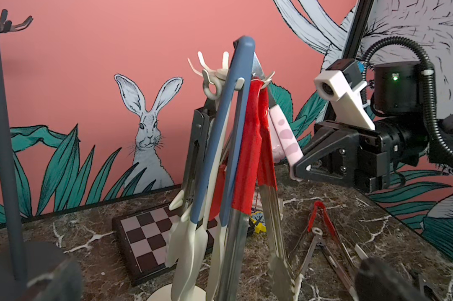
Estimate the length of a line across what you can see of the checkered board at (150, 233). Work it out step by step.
Real span ≈ 13.9 cm
Edges: (144, 210), (162, 273)
Span in the image = sqrt((162 - 144)^2 + (273 - 210)^2) = 66 px
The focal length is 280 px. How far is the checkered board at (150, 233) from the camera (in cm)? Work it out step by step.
Distance = focal length * real span / span in the image = 280 * 13.9 / 66 = 59.0 cm
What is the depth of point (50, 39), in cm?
52.9
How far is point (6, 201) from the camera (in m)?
0.41
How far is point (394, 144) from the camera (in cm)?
36.2
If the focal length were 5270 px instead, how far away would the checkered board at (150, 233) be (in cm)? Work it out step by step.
Distance = focal length * real span / span in the image = 5270 * 13.9 / 66 = 1109.9 cm
